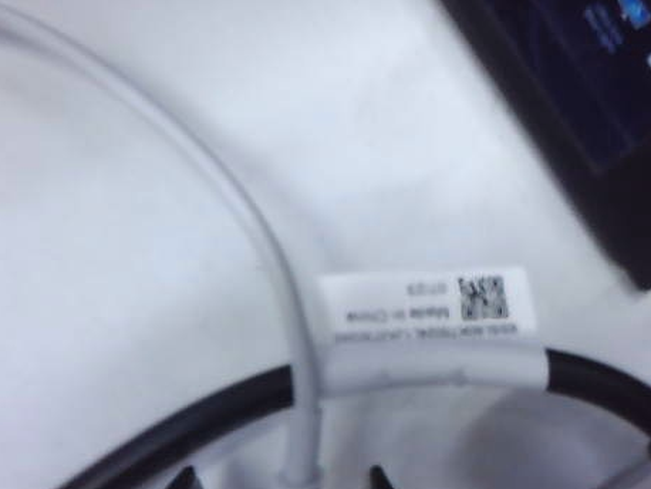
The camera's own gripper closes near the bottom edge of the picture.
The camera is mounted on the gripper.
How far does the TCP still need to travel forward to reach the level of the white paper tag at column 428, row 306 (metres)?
Around 0.021 m forward.
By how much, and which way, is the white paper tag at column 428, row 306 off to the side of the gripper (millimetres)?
22 mm to the right or so.
